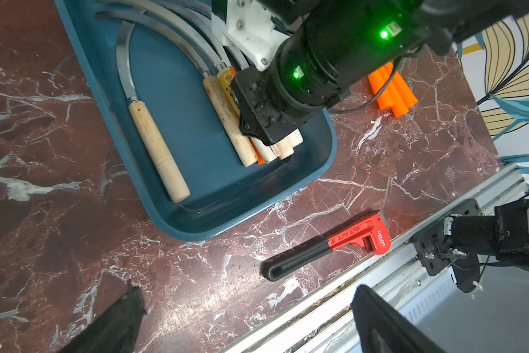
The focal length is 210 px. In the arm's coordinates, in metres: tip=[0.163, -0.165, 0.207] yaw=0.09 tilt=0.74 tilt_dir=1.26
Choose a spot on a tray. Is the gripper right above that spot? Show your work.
Tray: pixel (218, 227)
Going straight down, the gripper lands at: (197, 246)
Gap right in the image ≈ 0.012 m
Gap up in the image ≈ 0.024 m
Image right, in the arm's axes = (cos(yaw), sin(yaw)) = (cos(0.09), sin(0.09)) = (0.996, 0.090)
Image up, in the arm's axes = (-sin(yaw), cos(yaw)) = (-0.090, 0.996)
Move = gap right * image right + gap up * image up = 0.012 * (0.996, 0.090) + 0.024 * (-0.090, 0.996) = (0.010, 0.025) m
New position = tip + move = (0.163, -0.165) + (0.010, 0.025) = (0.173, -0.140) m
Distance to move = sqrt(0.010^2 + 0.025^2) = 0.027 m
Lined up (within 0.02 m)? 0.027 >= 0.02, so no
